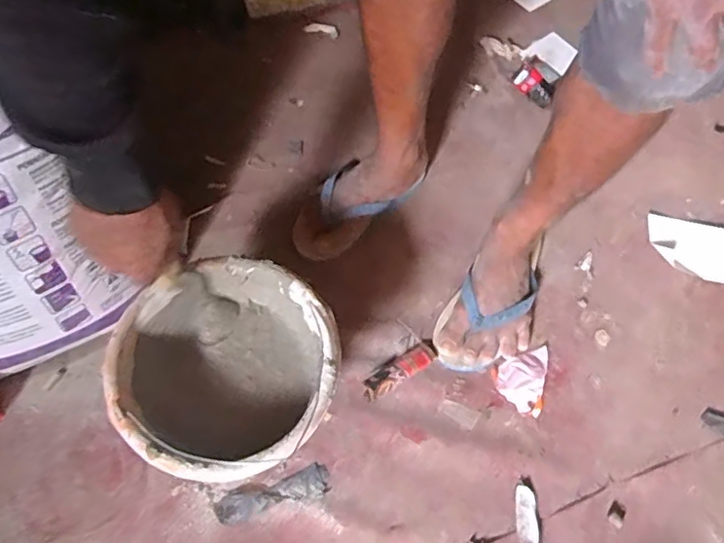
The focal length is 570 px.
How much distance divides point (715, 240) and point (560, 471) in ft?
1.50

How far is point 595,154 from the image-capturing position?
63.6cm

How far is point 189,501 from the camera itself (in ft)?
2.23

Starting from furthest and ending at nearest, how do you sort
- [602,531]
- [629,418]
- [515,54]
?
1. [515,54]
2. [629,418]
3. [602,531]

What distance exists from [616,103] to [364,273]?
427 millimetres

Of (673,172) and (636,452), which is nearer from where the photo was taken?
(636,452)

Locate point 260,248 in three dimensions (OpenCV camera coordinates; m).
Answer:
(-0.161, -0.036, 0.902)

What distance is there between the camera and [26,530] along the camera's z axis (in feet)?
2.14

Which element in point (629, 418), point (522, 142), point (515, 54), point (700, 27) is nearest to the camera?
point (700, 27)

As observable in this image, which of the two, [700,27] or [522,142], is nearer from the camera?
[700,27]

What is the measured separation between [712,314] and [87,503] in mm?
872

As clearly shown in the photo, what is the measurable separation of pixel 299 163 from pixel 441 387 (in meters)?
0.46

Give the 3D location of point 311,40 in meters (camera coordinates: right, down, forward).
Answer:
(-0.099, -0.459, 1.131)

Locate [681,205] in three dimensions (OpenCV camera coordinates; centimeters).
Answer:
(51.4, -10.6, 91.6)

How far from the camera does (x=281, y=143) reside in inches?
39.19

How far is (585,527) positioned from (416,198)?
1.753 ft

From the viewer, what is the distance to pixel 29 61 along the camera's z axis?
0.33 meters

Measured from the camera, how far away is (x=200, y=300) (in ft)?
2.27

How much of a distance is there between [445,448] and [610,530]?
8.33 inches

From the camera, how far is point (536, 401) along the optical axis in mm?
759

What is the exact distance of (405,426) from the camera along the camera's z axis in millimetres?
737

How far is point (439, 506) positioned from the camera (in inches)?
27.16

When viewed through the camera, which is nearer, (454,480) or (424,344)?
(454,480)
